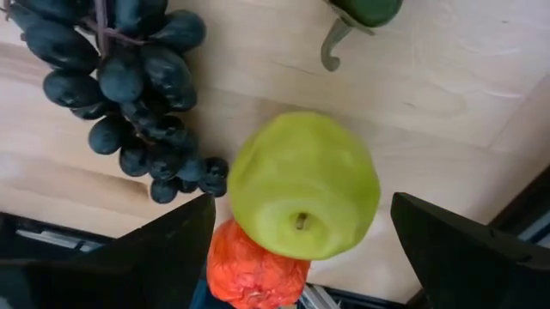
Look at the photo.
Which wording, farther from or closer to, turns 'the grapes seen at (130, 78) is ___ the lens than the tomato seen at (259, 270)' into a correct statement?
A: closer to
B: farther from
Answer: A
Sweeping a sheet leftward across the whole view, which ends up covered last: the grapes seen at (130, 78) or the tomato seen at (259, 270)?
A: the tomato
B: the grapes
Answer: B
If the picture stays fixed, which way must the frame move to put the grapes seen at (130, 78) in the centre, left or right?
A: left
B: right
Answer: A
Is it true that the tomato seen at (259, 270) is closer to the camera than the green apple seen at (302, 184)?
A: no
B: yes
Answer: A
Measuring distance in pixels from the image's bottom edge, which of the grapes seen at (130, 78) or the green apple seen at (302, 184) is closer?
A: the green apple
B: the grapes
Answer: A
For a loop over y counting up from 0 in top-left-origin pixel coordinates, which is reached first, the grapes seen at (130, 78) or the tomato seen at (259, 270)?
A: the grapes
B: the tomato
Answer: A
